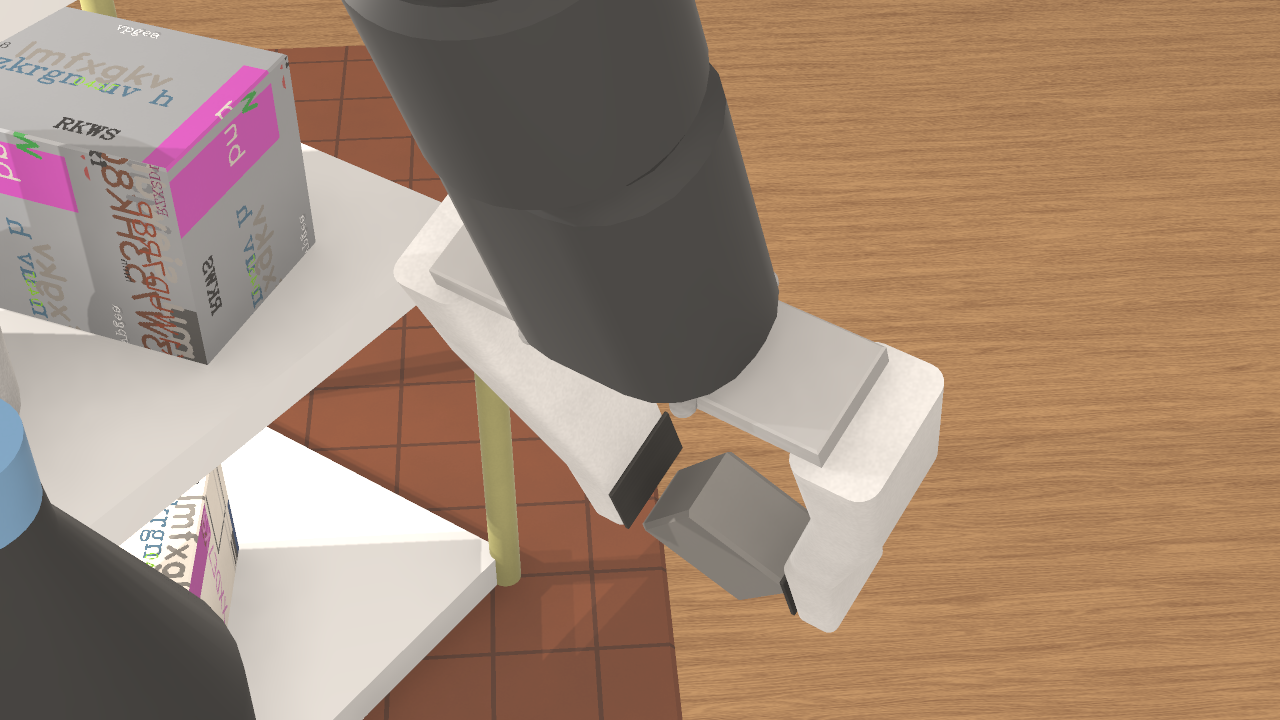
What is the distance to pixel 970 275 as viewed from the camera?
235.5 centimetres

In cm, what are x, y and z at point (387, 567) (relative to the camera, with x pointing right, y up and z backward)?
(-9.8, -8.1, -71.0)

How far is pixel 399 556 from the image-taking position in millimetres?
714

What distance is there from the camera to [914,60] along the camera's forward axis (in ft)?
9.033

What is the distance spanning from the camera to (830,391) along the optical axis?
31.8cm

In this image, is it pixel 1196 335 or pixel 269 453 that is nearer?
pixel 269 453

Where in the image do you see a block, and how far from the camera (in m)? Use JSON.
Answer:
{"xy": [729, 524], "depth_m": 0.400}

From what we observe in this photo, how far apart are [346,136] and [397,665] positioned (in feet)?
1.222

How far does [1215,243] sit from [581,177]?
227.9 cm

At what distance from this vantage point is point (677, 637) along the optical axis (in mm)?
1896

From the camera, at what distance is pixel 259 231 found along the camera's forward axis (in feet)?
1.848

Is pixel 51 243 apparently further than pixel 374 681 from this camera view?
No

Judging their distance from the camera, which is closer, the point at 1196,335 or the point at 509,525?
the point at 509,525

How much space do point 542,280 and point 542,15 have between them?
0.071 meters

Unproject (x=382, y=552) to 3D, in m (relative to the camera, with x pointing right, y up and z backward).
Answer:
(-0.101, -0.076, -0.716)

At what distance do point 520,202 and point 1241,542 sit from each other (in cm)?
186.8

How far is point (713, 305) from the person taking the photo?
300 millimetres

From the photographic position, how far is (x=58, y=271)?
0.552m
